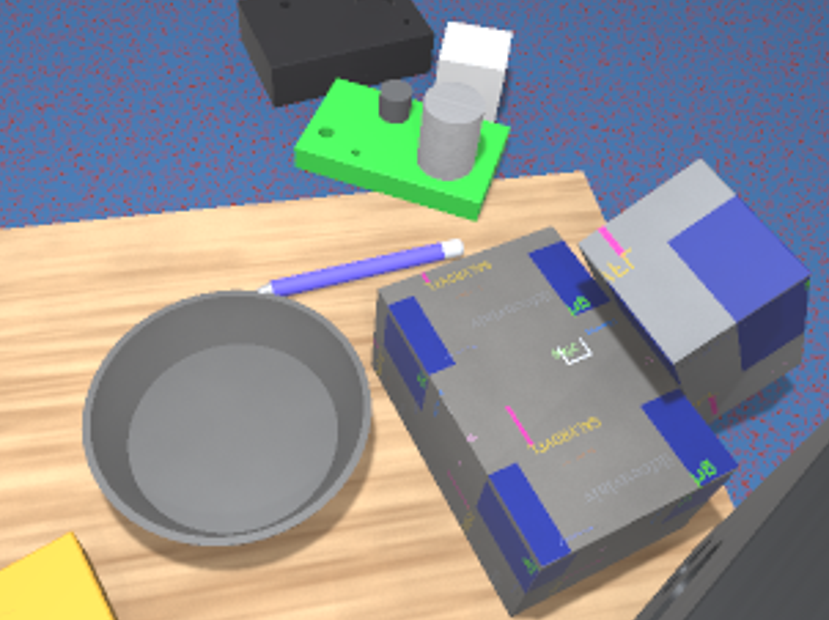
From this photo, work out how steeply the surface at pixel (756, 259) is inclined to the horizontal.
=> 29 deg
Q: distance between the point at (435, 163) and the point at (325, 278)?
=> 7 centimetres
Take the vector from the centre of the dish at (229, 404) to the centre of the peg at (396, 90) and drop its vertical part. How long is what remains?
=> 18 centimetres
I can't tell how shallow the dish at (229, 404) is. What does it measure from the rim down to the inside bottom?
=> 2 centimetres
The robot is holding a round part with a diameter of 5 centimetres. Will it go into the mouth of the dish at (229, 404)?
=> yes
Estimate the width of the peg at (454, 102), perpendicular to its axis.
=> 3 centimetres
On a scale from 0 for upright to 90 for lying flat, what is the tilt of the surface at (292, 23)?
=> 89 deg
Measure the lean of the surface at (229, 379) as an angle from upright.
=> 90 deg
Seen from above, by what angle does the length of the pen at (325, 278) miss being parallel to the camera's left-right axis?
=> 20 deg
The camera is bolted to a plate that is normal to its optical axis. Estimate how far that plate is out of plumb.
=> 55 deg
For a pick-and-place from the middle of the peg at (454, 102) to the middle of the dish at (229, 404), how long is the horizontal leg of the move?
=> 16 centimetres
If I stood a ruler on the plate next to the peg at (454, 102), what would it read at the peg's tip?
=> 3 centimetres
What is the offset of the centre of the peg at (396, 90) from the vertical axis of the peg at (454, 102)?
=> 4 centimetres
